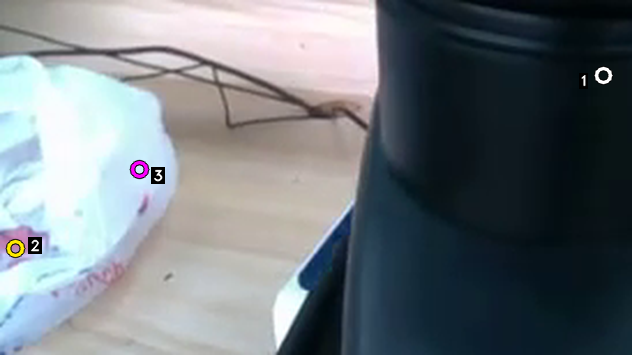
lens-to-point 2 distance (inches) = 21.6
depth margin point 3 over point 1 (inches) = 17.4
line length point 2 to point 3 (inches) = 4.5
